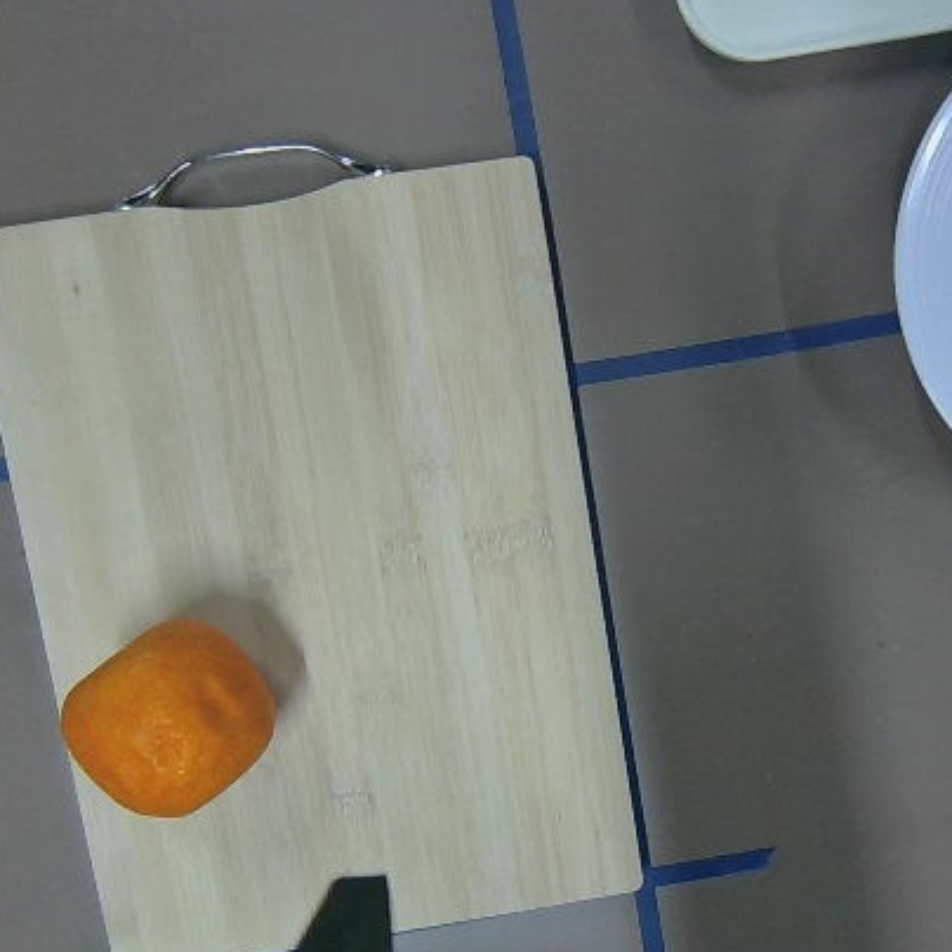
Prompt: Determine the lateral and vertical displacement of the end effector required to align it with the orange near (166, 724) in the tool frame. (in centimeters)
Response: Left by 19.1 centimeters and down by 5.2 centimeters

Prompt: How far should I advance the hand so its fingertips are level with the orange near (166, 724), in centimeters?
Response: 24.9 centimeters

